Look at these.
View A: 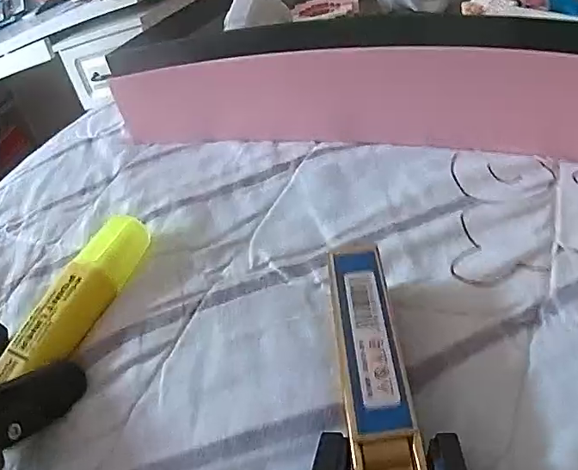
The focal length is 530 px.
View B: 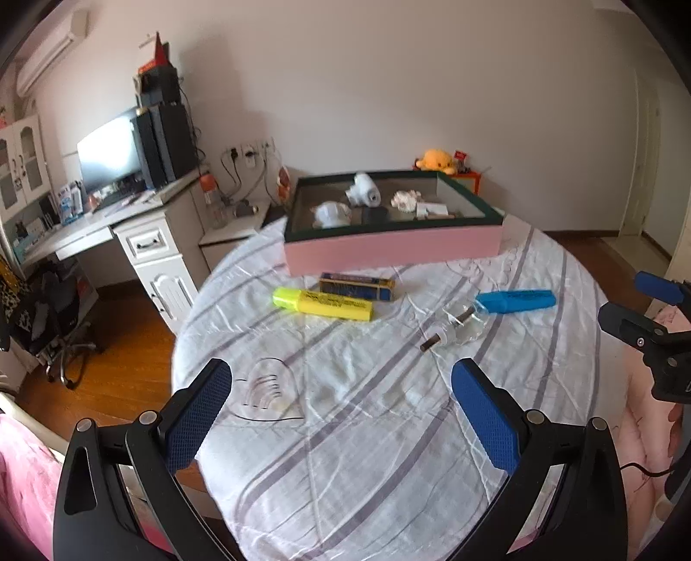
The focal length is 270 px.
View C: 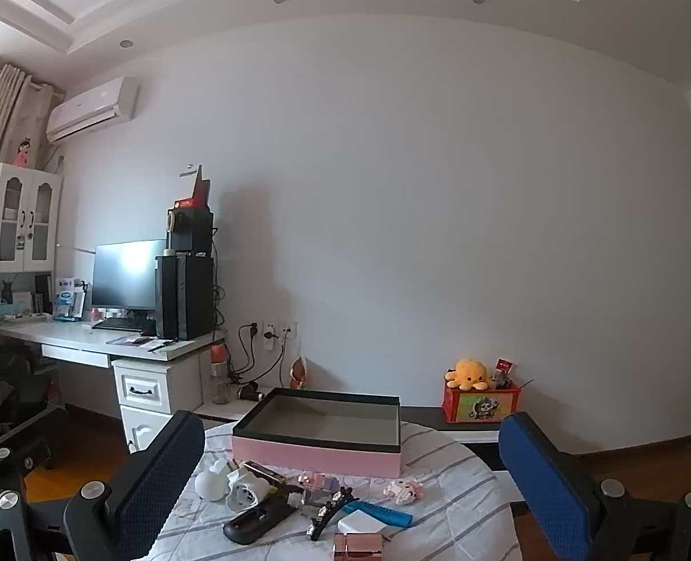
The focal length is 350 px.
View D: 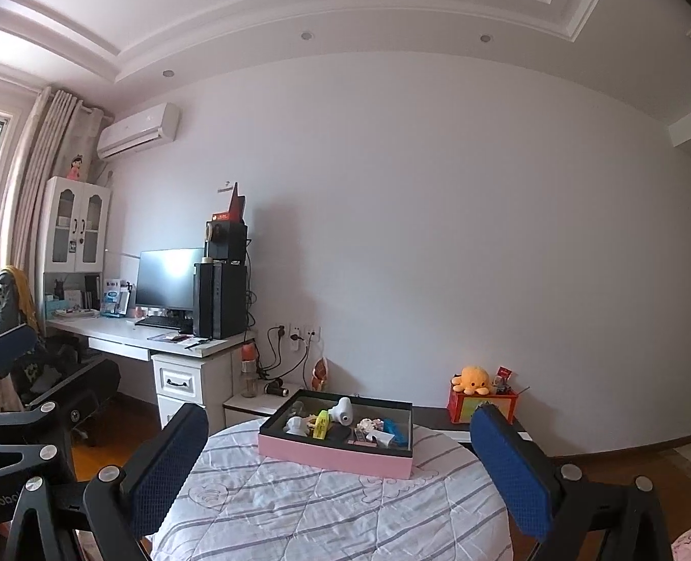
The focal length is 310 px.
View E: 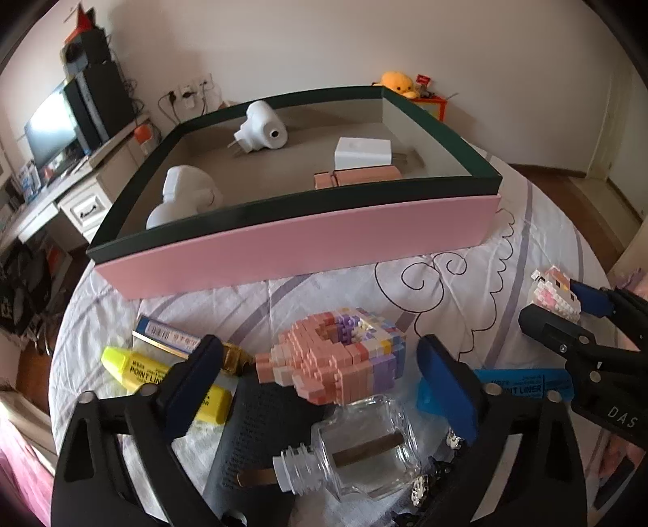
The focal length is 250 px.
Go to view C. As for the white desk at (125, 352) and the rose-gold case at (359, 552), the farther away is the white desk.
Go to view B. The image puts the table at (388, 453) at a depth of 146 millimetres.
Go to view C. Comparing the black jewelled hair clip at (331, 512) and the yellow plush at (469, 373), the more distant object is the yellow plush.
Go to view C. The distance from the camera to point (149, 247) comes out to 1590 millimetres.
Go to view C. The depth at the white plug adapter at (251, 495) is 403 millimetres.
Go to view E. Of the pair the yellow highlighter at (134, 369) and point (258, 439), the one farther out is the yellow highlighter at (134, 369).
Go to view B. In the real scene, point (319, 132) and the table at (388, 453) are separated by 1347 millimetres, point to point.
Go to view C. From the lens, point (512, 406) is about 1350 millimetres away.
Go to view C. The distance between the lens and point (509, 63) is 1578 millimetres.
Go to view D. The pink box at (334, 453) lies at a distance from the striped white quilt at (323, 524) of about 151 millimetres.
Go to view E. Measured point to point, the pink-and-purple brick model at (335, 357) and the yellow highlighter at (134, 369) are 122 millimetres apart.
